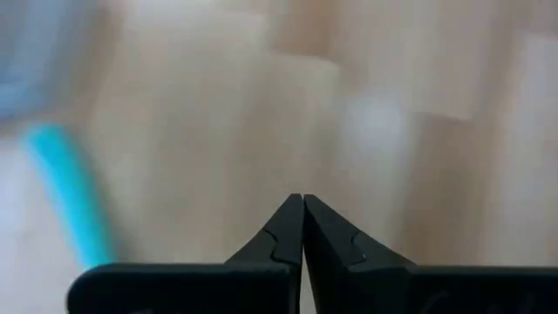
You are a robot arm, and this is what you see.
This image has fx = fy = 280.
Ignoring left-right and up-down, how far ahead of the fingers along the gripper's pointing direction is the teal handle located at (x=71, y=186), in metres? 0.042 metres.
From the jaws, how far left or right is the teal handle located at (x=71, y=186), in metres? 0.126 metres to the left.
